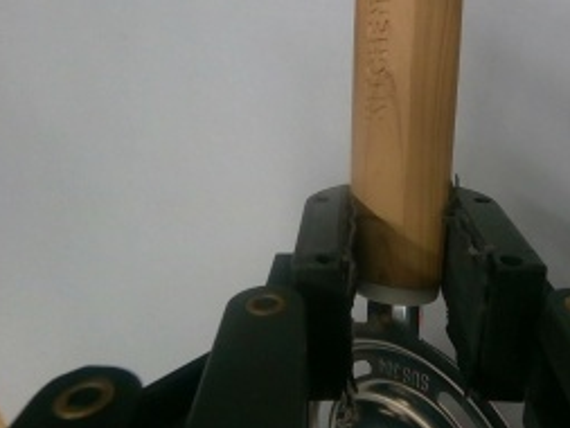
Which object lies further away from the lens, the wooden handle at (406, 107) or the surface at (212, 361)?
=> The wooden handle at (406, 107).
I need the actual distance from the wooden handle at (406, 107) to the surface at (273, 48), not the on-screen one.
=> 5.1 inches.
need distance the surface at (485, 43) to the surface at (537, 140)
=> 1.7 inches.
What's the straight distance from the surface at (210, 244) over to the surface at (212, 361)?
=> 5.1 inches.
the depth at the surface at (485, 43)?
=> 6.6 inches.
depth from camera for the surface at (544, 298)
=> 2.8 inches.
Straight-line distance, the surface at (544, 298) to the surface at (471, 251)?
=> 0.6 inches.
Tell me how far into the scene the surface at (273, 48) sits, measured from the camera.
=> 8.1 inches.
